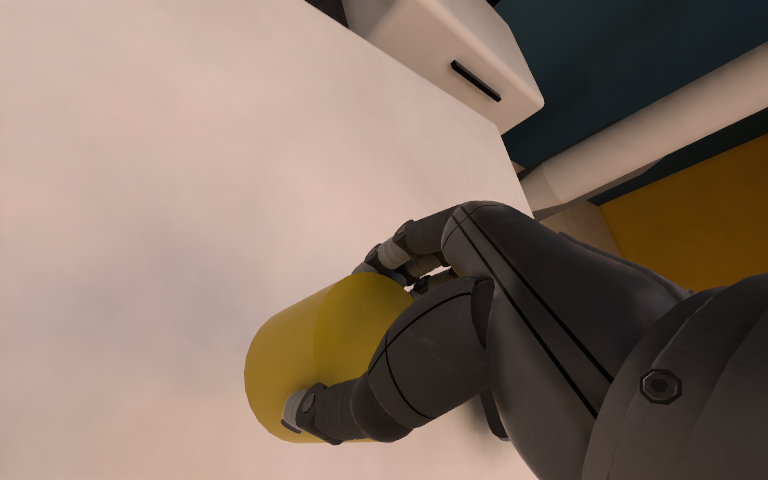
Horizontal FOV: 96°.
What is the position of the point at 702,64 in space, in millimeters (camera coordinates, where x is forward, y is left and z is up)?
(2589, -2356, 1298)

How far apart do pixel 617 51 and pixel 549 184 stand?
3.306 ft

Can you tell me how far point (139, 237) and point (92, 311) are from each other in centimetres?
5.7

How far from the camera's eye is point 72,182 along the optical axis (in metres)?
0.23

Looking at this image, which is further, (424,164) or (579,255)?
(424,164)

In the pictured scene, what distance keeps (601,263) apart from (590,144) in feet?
7.60

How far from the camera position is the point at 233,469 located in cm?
23.0

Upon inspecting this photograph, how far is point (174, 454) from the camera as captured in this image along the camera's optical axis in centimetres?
21.3

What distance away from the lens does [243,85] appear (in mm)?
373

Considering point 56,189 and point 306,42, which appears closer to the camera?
point 56,189

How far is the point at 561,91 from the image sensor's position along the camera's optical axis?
2508 millimetres

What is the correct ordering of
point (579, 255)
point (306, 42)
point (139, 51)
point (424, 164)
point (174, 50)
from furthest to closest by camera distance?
point (424, 164) > point (306, 42) > point (174, 50) > point (139, 51) > point (579, 255)

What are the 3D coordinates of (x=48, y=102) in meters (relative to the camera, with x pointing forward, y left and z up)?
(0.242, 0.232, 0.095)

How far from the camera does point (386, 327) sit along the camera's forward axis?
0.15 m

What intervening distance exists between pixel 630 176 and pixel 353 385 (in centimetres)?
259.9

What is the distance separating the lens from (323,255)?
354 mm

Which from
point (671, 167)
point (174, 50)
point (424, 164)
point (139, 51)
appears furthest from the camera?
point (671, 167)

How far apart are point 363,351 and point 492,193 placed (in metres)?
0.65

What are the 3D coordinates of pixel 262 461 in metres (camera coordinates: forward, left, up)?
(0.244, 0.085, -0.154)

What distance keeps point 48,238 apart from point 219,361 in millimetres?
129

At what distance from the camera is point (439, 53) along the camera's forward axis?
106.3cm

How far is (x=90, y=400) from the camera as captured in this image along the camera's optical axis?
19.7 cm

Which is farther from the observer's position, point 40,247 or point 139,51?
point 139,51
